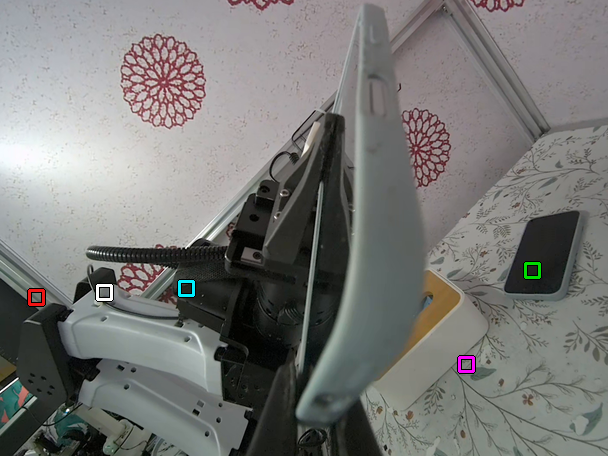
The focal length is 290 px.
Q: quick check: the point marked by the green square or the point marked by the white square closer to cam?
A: the point marked by the white square
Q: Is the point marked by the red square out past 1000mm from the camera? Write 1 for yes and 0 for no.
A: 0
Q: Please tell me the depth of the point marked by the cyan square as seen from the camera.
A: about 246mm
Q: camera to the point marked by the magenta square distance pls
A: about 393mm
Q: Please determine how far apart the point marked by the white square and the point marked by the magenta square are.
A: about 460mm
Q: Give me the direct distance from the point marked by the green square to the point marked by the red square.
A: about 936mm
